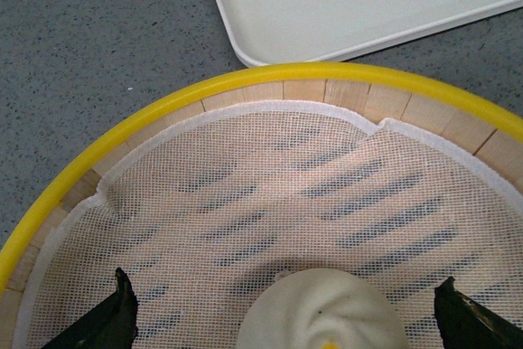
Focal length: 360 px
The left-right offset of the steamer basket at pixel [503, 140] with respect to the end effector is 3.3 inches to the right.
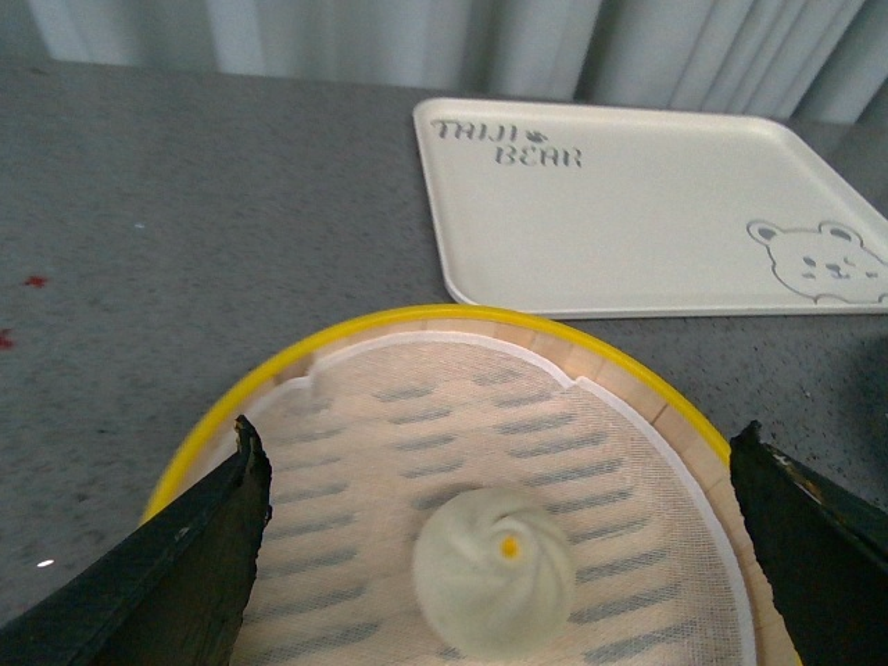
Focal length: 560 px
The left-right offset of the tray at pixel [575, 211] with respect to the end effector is 3.8 inches to the right.
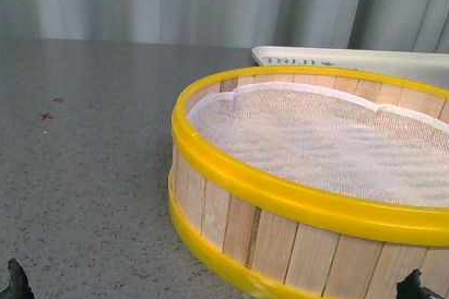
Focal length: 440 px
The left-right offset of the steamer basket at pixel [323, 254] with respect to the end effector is 2.3 inches to the right.
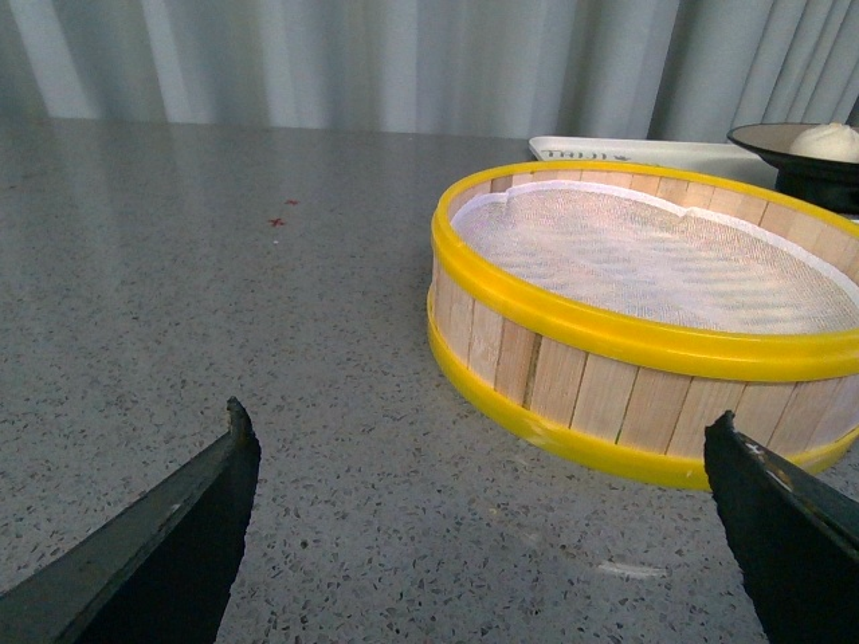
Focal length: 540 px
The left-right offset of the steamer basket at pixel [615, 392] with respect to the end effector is 2.3 inches to the right.
